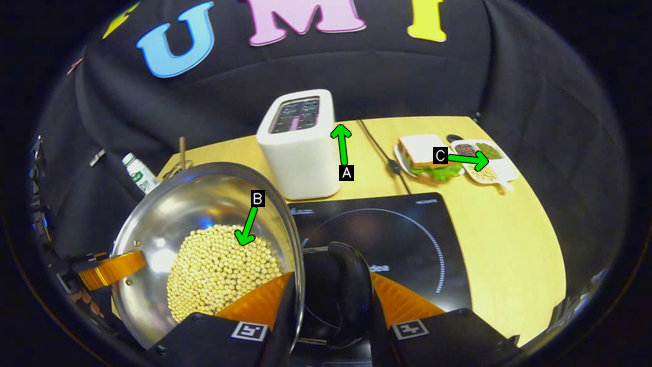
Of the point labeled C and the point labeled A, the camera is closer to the point labeled C.
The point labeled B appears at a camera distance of 19.7 centimetres.
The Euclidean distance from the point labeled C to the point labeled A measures 42.1 centimetres.
